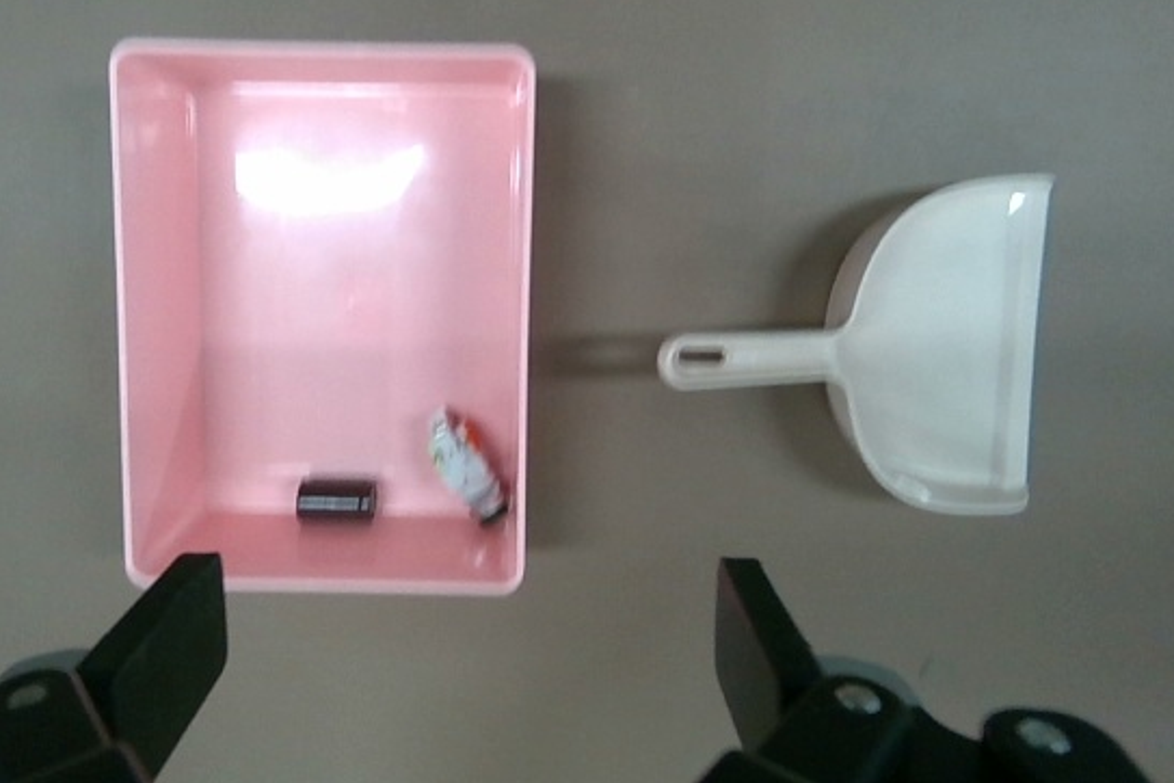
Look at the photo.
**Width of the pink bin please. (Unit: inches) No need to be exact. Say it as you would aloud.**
Ten inches

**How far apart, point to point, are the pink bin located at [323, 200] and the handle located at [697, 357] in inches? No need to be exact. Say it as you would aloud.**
Eleven inches

